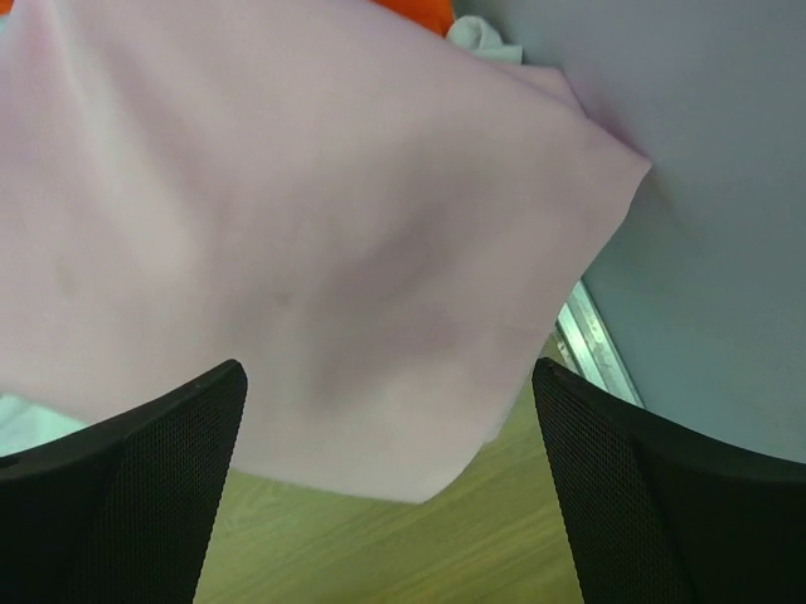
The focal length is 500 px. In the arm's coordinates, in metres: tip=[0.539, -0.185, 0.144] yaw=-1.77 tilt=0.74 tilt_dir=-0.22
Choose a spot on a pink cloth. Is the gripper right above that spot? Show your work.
Pink cloth: pixel (304, 191)
Where the gripper would land: (390, 329)
Error right in the image ≈ -0.033 m
Error up in the image ≈ 0.059 m
Image right, in the arm's axes = (cos(yaw), sin(yaw)) = (cos(-1.77), sin(-1.77)) = (-0.198, -0.980)
Image up, in the arm's axes = (-sin(yaw), cos(yaw)) = (0.980, -0.198)
Move = error right × image right + error up × image up = -0.033 × (-0.198, -0.980) + 0.059 × (0.980, -0.198) = (0.064, 0.021) m
Goal = tip + move = (0.539, -0.185) + (0.064, 0.021) = (0.603, -0.164) m
Length of the move = √(0.064² + 0.021²) = 0.067 m
Lined up (within 0.02 m)? 0.067 ≥ 0.02, so no
